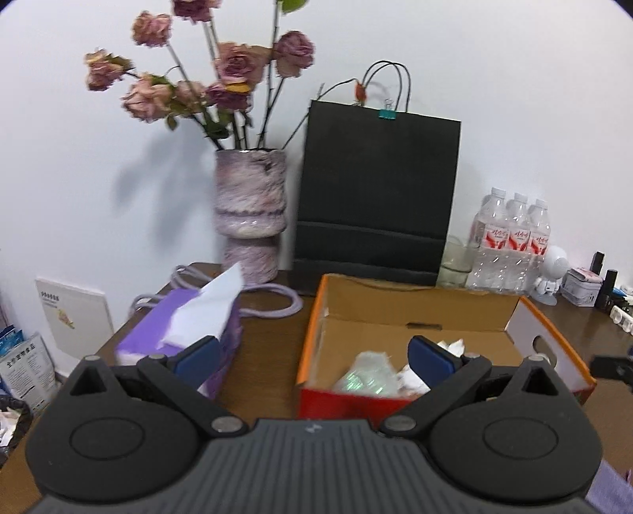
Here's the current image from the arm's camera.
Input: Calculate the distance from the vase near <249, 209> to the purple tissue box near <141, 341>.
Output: It comes to 27.8 centimeters.
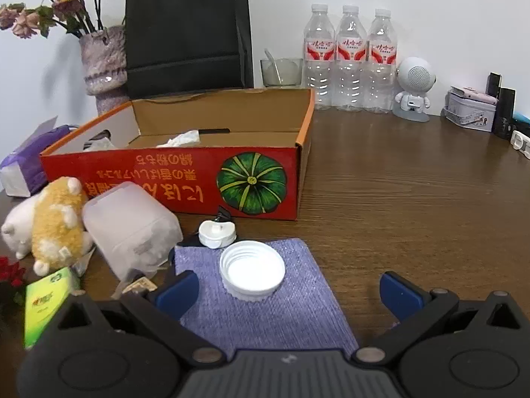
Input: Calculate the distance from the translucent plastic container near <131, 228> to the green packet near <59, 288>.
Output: It comes to 7.8 centimeters.
